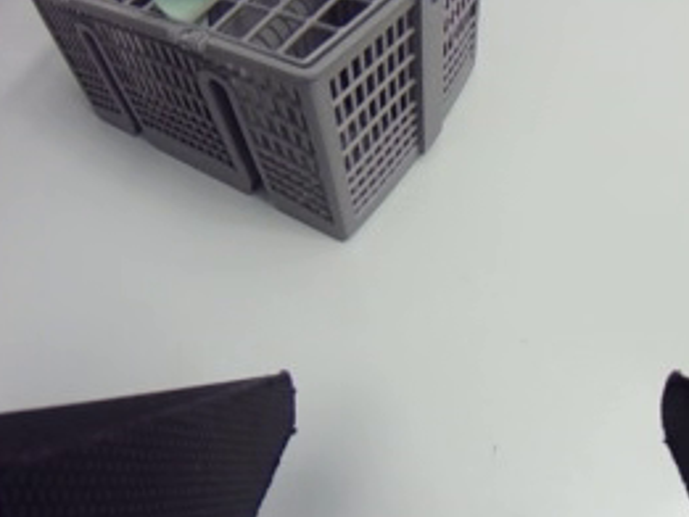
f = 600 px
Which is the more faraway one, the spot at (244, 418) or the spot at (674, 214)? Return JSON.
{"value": "spot at (674, 214)"}
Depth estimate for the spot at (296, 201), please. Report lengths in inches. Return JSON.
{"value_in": 11.6}
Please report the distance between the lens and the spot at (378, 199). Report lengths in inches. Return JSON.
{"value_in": 11.9}
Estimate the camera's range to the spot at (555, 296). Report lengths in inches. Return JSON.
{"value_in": 10.6}
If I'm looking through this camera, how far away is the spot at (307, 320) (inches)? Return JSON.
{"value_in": 11.2}
